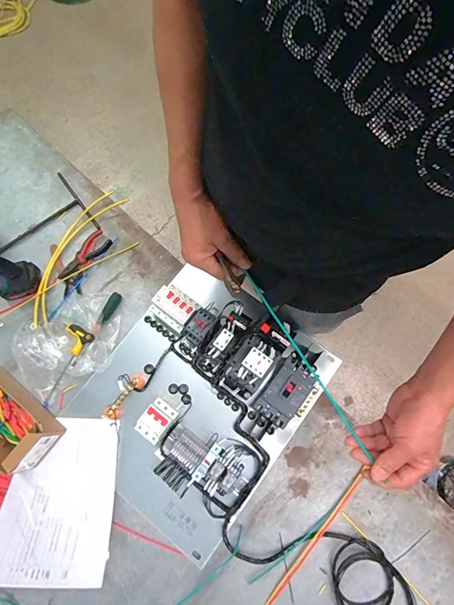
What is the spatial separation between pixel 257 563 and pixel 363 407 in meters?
0.807

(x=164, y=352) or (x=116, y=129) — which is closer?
(x=164, y=352)

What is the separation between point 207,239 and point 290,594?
2.255ft

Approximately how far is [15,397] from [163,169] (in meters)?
1.224

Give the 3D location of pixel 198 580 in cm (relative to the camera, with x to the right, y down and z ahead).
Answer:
(-5.4, 53.2, 66.6)

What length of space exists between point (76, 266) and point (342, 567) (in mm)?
841

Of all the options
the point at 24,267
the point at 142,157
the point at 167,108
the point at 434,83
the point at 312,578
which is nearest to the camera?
the point at 434,83

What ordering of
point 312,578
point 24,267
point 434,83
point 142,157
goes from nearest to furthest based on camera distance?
point 434,83, point 312,578, point 24,267, point 142,157

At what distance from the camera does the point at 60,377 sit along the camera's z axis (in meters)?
0.763

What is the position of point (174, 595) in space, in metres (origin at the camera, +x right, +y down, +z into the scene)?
(-0.100, 0.559, 0.663)

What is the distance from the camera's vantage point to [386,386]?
1352 millimetres

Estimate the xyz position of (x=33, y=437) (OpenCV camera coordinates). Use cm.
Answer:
(-36.4, 25.4, 65.4)

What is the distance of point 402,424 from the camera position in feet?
1.427

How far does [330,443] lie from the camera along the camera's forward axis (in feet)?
2.412

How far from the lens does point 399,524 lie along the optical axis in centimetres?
69.1

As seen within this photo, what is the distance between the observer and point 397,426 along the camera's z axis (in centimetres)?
43.8

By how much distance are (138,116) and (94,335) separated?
4.489 ft

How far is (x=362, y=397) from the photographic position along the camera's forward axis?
1337 millimetres

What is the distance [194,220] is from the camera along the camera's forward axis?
1.533ft

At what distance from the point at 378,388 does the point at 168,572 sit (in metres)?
0.987

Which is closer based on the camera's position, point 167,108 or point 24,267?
point 167,108

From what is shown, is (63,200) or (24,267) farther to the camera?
(63,200)

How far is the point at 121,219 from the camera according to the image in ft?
2.865
